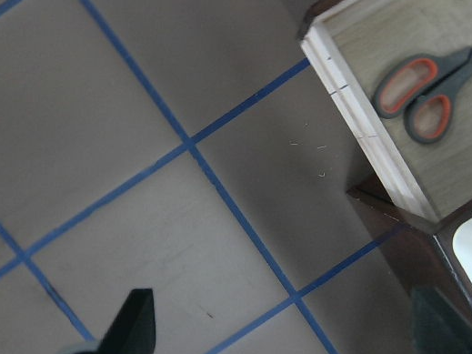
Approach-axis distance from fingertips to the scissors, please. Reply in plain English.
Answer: The gripper's remaining advance to be level with the scissors is 24.1 centimeters.
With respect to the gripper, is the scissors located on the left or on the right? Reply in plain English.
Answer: Compared with the jaws, the scissors is off to the right.
